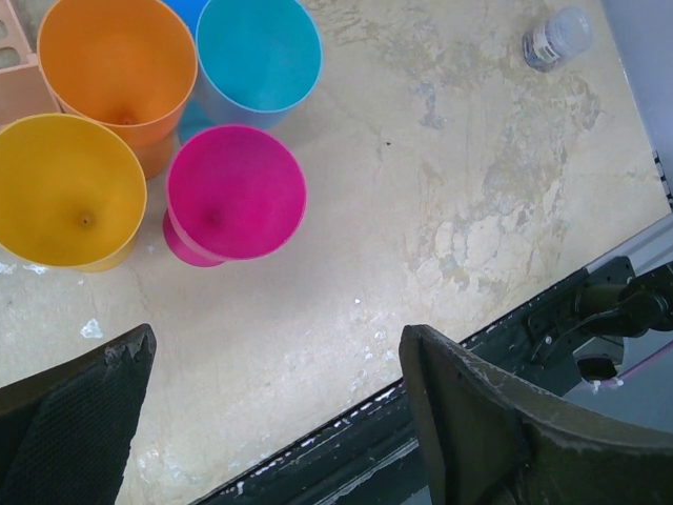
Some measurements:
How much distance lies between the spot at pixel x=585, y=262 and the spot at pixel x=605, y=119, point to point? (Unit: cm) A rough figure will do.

21 cm

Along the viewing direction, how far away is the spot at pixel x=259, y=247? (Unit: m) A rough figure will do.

0.29 m

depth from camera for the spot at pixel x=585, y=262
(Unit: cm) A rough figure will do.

61 cm

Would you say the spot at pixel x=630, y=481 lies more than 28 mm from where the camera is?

yes

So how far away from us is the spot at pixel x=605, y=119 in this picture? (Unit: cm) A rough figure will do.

65 cm

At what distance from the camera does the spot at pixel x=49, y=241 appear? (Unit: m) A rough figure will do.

0.28 m

